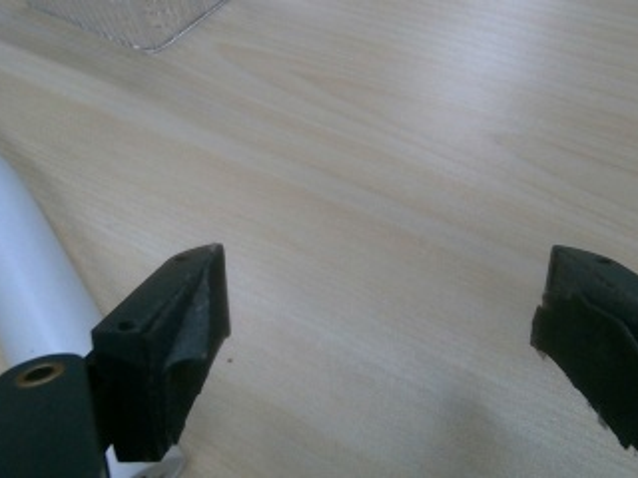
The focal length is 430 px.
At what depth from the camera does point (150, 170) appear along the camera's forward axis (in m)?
0.184

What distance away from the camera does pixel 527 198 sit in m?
0.169

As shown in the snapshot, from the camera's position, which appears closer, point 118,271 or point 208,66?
point 118,271

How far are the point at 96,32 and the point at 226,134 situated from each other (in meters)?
0.112

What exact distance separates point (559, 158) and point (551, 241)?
4.6 centimetres

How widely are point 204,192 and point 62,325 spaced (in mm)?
69

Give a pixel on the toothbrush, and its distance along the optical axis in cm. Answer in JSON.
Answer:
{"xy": [2, 261], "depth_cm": 14.6}

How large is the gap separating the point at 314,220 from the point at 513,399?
91 mm

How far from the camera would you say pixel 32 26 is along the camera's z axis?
0.805 feet

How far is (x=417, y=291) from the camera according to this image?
0.487 feet

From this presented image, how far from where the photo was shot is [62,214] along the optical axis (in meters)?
0.173

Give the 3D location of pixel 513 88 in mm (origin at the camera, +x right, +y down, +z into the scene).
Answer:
(95, -74, 206)

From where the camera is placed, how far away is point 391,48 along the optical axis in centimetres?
22.6

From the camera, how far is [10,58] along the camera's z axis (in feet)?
0.754

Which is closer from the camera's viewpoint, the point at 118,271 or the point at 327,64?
the point at 118,271

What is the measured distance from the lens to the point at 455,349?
13.7 centimetres

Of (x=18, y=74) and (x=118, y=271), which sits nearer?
(x=118, y=271)

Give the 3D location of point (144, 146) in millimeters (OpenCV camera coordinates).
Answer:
(-75, -40, 192)
